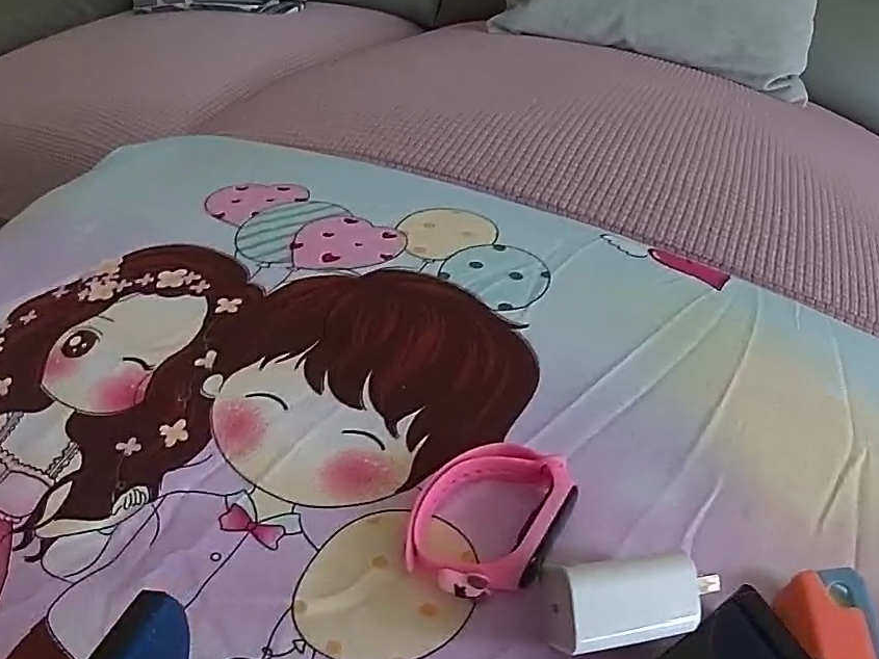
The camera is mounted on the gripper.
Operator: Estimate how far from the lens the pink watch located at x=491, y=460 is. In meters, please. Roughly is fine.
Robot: 0.23 meters
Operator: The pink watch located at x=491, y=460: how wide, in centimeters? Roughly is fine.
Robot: 5 centimeters
